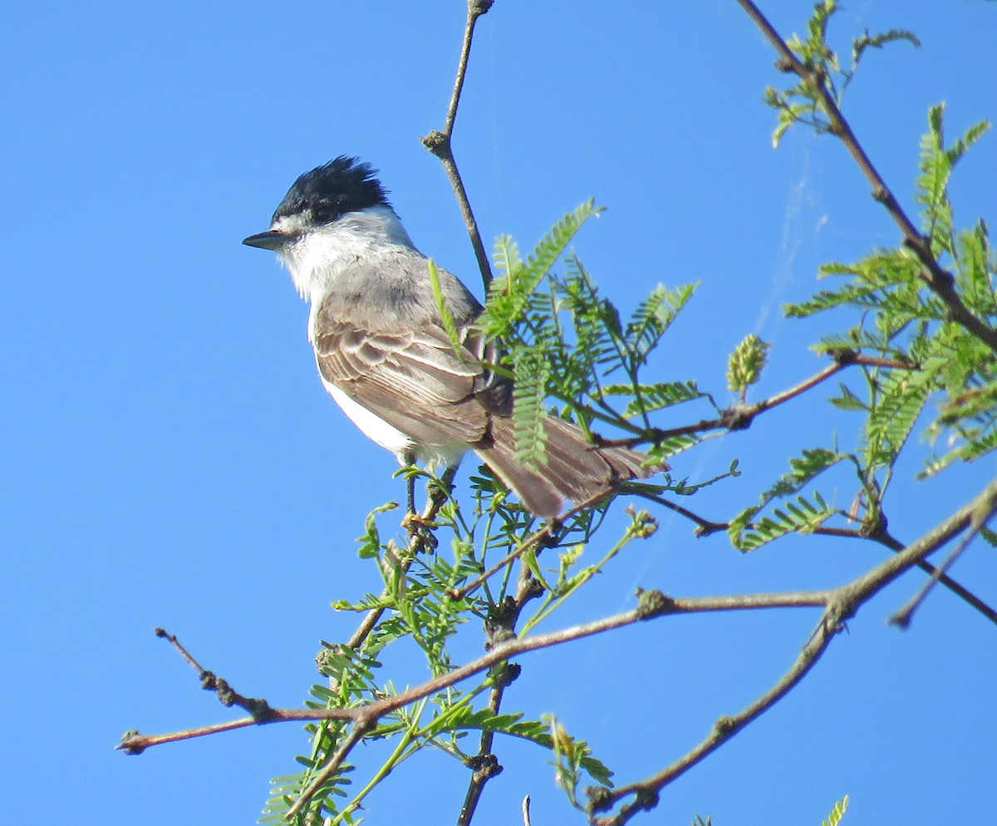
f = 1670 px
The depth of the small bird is forty-four centimetres.
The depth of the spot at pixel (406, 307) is forty-six centimetres.
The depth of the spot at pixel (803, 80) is twenty-four centimetres.
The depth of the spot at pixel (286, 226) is fifty-five centimetres.
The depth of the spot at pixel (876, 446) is twenty-five centimetres.
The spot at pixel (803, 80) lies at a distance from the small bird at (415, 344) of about twenty-one centimetres.
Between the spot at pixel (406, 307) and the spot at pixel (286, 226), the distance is ten centimetres.
